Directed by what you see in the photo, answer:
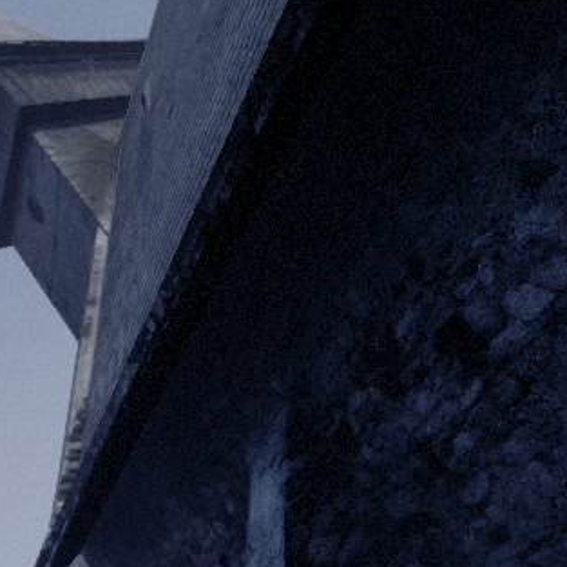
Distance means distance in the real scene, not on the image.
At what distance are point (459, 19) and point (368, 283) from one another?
1.50 meters

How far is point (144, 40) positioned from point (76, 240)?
517cm

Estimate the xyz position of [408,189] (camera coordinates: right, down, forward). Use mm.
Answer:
(633, -483, 2851)

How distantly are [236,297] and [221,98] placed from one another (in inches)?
56.2

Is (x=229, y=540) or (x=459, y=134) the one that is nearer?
(x=459, y=134)

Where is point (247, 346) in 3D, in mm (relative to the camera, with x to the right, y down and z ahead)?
(-237, 404, 4215)

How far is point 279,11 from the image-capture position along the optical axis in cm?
304

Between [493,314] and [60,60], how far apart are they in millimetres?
11554

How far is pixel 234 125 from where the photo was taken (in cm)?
271

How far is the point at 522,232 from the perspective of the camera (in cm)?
253

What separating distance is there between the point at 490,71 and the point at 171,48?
5771mm

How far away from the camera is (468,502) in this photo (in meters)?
3.35

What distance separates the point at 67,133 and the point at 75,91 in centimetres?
90

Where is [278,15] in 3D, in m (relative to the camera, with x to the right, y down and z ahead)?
(-0.04, -1.51, 3.06)

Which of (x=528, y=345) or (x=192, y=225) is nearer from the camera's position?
(x=528, y=345)

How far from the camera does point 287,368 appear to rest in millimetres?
4003

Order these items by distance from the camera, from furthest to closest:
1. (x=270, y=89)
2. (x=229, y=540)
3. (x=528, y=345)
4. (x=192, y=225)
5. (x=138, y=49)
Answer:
(x=138, y=49) > (x=229, y=540) > (x=192, y=225) > (x=528, y=345) > (x=270, y=89)

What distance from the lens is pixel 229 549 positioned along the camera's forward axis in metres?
5.33

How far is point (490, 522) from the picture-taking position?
329 centimetres

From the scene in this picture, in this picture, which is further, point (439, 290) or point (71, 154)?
point (71, 154)

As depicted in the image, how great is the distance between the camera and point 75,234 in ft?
35.5

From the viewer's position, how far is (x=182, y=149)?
205 inches

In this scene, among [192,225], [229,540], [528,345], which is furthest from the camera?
[229,540]
